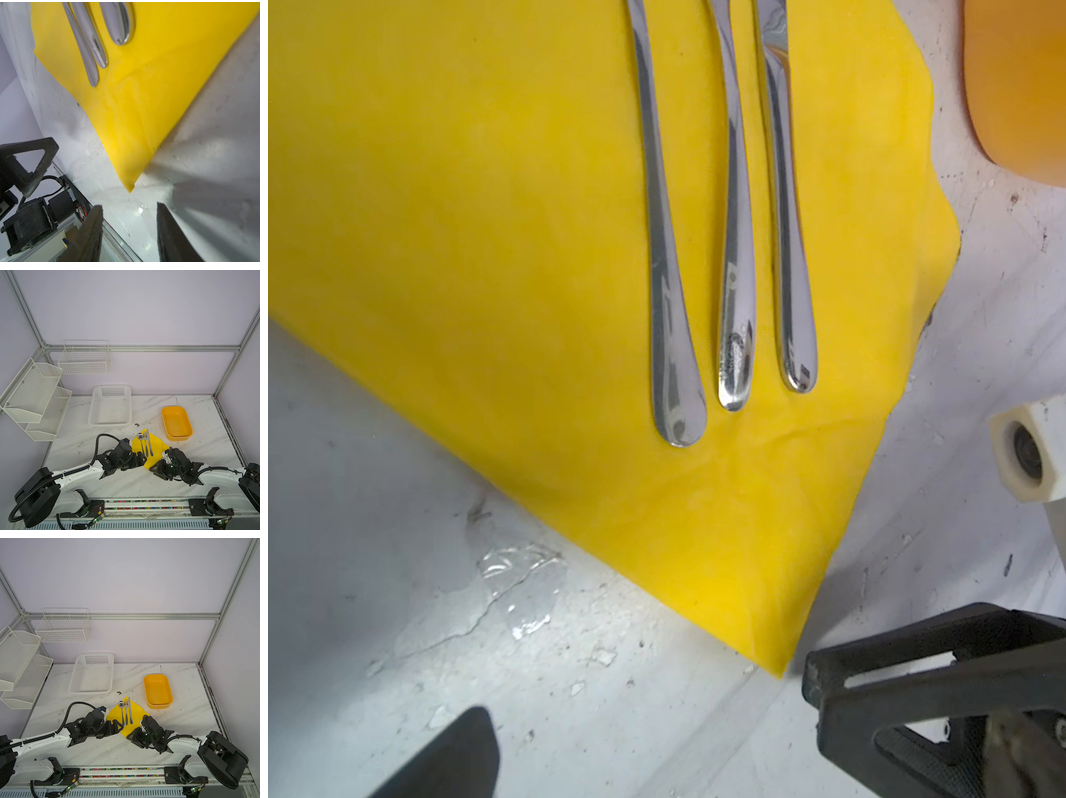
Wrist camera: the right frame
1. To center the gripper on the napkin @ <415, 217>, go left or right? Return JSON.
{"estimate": "left"}
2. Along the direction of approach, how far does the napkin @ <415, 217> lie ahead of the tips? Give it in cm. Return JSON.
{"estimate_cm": 5.5}
